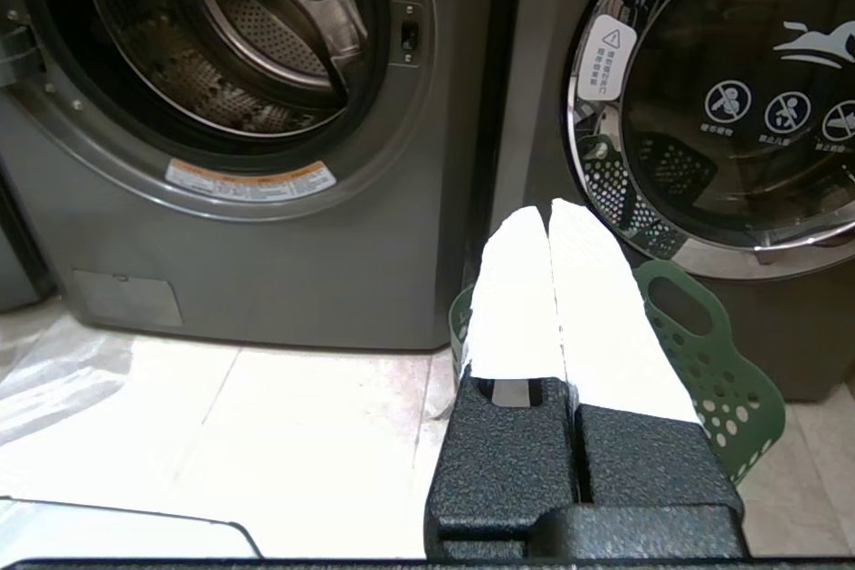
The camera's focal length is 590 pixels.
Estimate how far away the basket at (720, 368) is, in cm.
71.6
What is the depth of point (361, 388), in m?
1.01
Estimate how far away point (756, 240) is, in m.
0.83
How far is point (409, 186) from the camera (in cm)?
84.6
